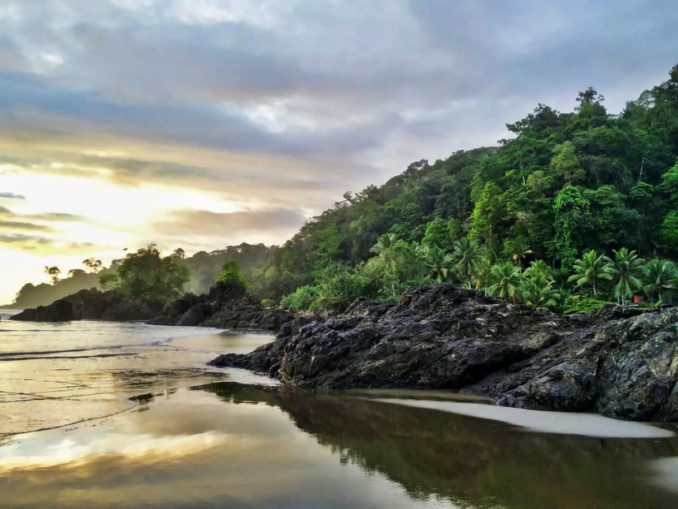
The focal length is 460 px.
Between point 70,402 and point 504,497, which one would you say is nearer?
point 504,497

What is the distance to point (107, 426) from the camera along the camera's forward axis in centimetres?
895

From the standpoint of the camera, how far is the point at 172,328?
6022 cm

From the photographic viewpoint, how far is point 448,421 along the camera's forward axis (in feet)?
31.9

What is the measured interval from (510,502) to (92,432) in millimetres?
7200

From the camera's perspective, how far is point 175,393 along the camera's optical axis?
42.0ft

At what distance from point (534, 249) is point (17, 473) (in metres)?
62.1

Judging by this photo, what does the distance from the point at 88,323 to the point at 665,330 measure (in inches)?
2746

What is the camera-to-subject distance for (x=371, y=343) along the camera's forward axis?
15453mm

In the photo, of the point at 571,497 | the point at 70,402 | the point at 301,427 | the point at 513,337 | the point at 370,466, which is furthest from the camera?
the point at 513,337

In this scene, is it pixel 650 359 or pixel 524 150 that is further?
pixel 524 150

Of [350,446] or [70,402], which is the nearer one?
[350,446]

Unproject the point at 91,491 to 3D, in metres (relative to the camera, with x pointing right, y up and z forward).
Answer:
(-3.09, -2.95, 5.75)

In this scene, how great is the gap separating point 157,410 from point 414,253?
170 feet

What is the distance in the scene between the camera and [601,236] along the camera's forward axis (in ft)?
181

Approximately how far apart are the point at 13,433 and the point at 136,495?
4423 mm

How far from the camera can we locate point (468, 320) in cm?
1620

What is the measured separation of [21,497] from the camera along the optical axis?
5.57m

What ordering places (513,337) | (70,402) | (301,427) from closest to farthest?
(301,427) → (70,402) → (513,337)

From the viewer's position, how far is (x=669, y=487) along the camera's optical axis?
5.99 meters

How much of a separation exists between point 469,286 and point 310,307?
23.6 meters

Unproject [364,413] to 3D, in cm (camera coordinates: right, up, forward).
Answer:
(58, -359, 1042)

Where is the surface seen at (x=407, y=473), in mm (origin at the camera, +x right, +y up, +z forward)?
(954, -3068, 6453)
